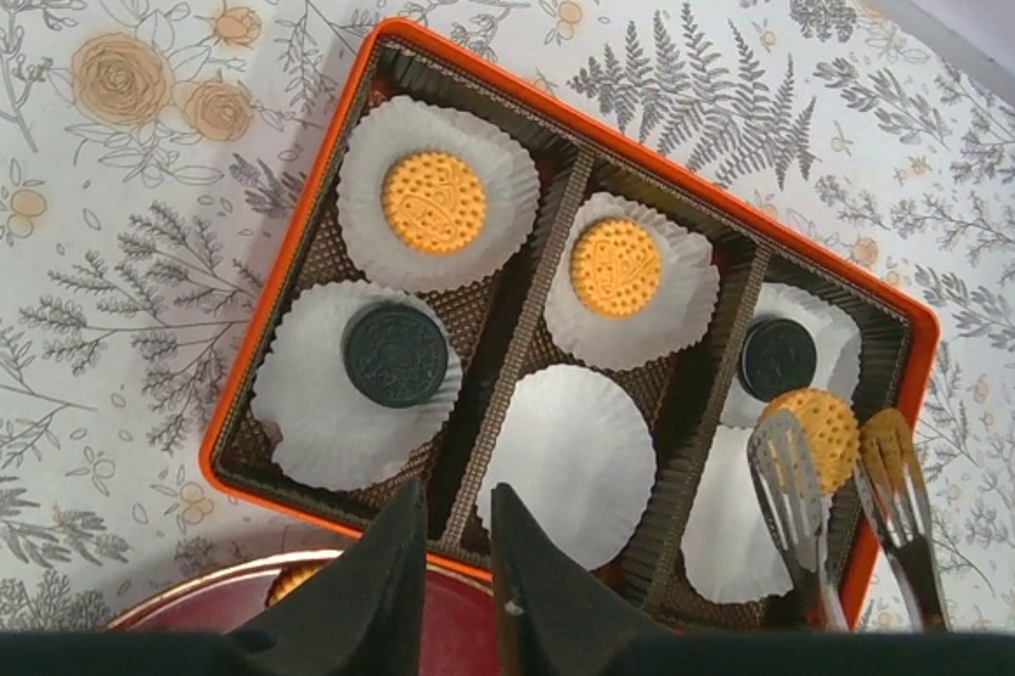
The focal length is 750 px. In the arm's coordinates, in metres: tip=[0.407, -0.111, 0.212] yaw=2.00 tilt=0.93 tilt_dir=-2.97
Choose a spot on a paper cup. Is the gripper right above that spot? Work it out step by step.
Paper cup: pixel (346, 441)
Going straight down, the gripper lands at: (325, 449)
Gap right in the picture ≈ 0.009 m
Gap up in the picture ≈ 0.003 m
Picture right, in the arm's axes = (cos(yaw), sin(yaw)) = (cos(2.00), sin(2.00)) = (-0.416, 0.909)
Picture up, in the arm's axes = (-sin(yaw), cos(yaw)) = (-0.909, -0.416)
Move = gap right · picture right + gap up · picture up = 0.009 · (-0.416, 0.909) + 0.003 · (-0.909, -0.416) = (-0.006, 0.007) m
Target = tip + move = (0.407, -0.111) + (-0.006, 0.007) = (0.401, -0.104) m
Length of the move = √((-0.006)² + 0.007²) = 0.009 m
Lined up (within 0.02 m)? 0.009 < 0.02, so yes
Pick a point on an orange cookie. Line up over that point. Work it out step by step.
Orange cookie: pixel (434, 201)
Going straight down, the gripper lands at: (325, 449)
Gap right in the picture ≈ 0.048 m
Gap up in the picture ≈ 0.112 m
Picture right, in the arm's axes = (cos(yaw), sin(yaw)) = (cos(2.00), sin(2.00)) = (-0.416, 0.909)
Picture up, in the arm's axes = (-sin(yaw), cos(yaw)) = (-0.909, -0.416)
Move = gap right · picture right + gap up · picture up = 0.048 · (-0.416, 0.909) + 0.112 · (-0.909, -0.416) = (-0.122, -0.003) m
Target = tip + move = (0.407, -0.111) + (-0.122, -0.003) = (0.285, -0.114) m
Length of the move = √((-0.122)² + (-0.003)²) = 0.122 m
Lined up before moving (within 0.02 m)? 0.122 ≥ 0.02, so no
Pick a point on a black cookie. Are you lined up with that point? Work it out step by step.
Black cookie: pixel (393, 336)
Going straight down, the gripper lands at: (325, 449)
Gap right in the picture ≈ 0.028 m
Gap up in the picture ≈ 0.050 m
Picture right, in the arm's axes = (cos(yaw), sin(yaw)) = (cos(2.00), sin(2.00)) = (-0.416, 0.909)
Picture up, in the arm's axes = (-sin(yaw), cos(yaw)) = (-0.909, -0.416)
Move = gap right · picture right + gap up · picture up = 0.028 · (-0.416, 0.909) + 0.050 · (-0.909, -0.416) = (-0.057, 0.005) m
Target = tip + move = (0.407, -0.111) + (-0.057, 0.005) = (0.350, -0.106) m
Length of the move = √((-0.057)² + 0.005²) = 0.057 m
Lined up (within 0.02 m)? 0.057 ≥ 0.02, so no
